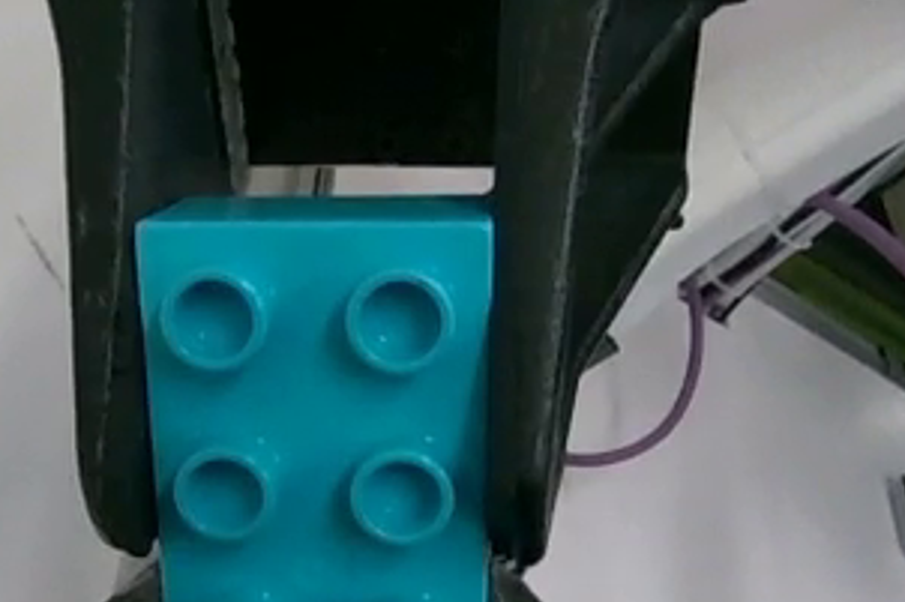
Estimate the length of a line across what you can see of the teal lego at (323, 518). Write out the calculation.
Actual size: about 3.1 cm
Edges: (160, 518), (483, 518)
Size in pixels = 483 - 160 = 323 px
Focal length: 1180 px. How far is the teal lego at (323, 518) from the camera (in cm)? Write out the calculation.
Distance from the camera = focal length * actual size / size in pixels = 1180 * 3.1 / 323 = 11.3 cm
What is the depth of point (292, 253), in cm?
10.3
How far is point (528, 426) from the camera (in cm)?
10.4
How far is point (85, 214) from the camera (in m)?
0.110
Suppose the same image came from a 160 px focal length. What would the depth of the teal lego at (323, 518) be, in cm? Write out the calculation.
Distance from the camera = focal length * actual size / size in pixels = 160 * 3.1 / 323 = 1.5 cm
